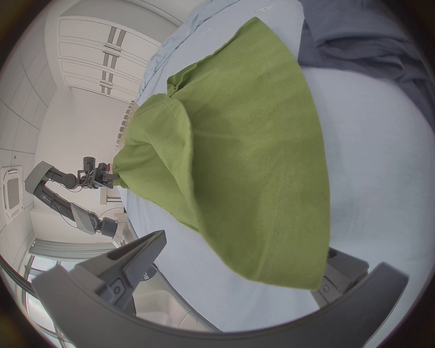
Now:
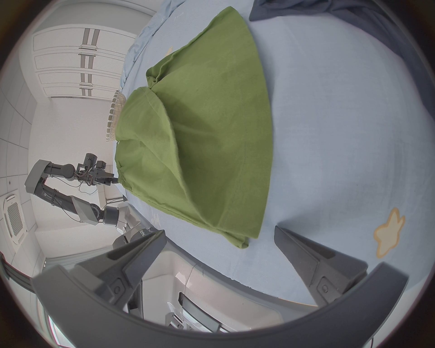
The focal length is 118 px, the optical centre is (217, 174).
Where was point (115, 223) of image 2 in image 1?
[112, 236]
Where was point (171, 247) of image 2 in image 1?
[167, 287]
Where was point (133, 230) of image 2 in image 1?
hidden
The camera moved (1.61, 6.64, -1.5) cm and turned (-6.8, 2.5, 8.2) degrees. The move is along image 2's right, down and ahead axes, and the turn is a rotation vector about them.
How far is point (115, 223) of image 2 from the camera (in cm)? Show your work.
In image 1: (112, 236)
Lens distortion: too large to triangulate
Depth ~ 37.4 cm
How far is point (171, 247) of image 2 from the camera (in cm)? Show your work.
In image 1: (167, 287)
Lens distortion: too large to triangulate
Depth ~ 19.5 cm
